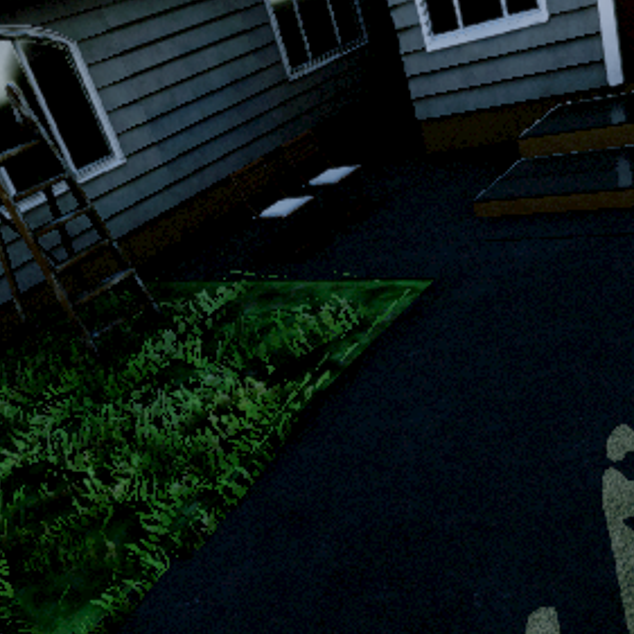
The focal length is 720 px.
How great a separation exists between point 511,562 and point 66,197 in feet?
20.3

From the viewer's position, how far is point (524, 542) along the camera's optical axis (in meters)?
2.93

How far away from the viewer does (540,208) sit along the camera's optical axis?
597 centimetres

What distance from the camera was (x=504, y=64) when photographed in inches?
300

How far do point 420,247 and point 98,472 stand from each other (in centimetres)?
321

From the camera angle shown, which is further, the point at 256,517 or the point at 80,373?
the point at 80,373

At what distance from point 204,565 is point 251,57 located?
7.57 meters

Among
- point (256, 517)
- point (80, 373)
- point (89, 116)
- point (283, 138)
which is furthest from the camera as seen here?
point (283, 138)

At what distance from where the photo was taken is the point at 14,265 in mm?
7102

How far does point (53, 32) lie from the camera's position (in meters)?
7.36

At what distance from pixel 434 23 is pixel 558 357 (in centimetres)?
512

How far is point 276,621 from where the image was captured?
298 cm

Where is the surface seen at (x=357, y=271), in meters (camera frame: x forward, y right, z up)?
(6.07, 0.32, 0.36)

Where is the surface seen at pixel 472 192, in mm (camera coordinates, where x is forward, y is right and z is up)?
(6989, 1454, 1156)

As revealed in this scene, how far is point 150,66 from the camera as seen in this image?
8273 millimetres

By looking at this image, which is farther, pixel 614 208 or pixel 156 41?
pixel 156 41

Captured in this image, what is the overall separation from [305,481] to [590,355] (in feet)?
5.48

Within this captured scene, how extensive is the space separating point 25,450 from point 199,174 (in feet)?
15.4

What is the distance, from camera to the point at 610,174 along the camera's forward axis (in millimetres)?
5827

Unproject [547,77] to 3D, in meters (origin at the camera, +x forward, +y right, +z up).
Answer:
(7.44, 2.27, 2.36)

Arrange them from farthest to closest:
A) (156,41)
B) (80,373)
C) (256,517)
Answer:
1. (156,41)
2. (80,373)
3. (256,517)

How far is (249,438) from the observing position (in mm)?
4294

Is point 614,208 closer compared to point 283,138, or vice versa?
point 614,208
